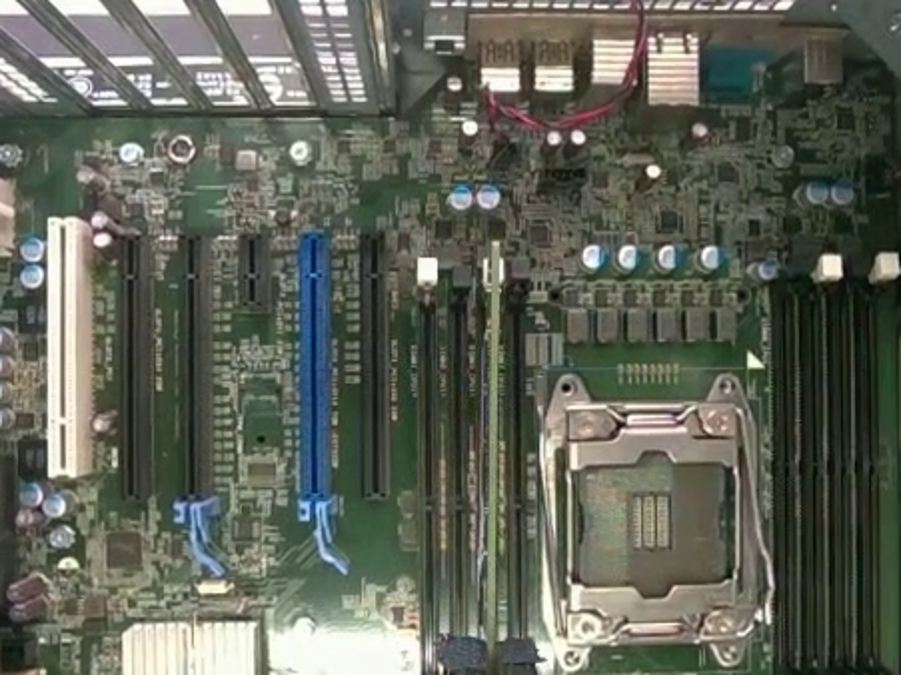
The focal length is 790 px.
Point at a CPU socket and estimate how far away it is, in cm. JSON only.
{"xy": [654, 550], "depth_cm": 27.3}
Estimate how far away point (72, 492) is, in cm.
26.9
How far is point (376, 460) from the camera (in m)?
0.266
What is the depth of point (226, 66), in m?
0.233
